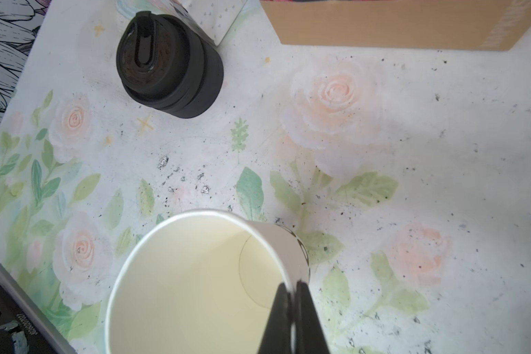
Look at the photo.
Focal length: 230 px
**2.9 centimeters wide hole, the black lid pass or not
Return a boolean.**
False

